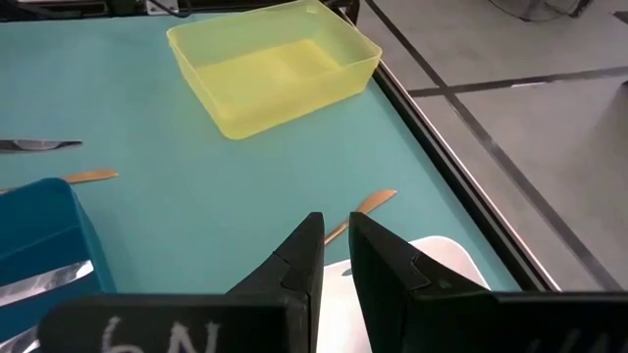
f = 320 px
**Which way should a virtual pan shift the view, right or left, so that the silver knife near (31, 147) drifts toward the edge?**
right

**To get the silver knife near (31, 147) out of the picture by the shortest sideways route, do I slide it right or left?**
left

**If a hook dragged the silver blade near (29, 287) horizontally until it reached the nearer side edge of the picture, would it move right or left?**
left

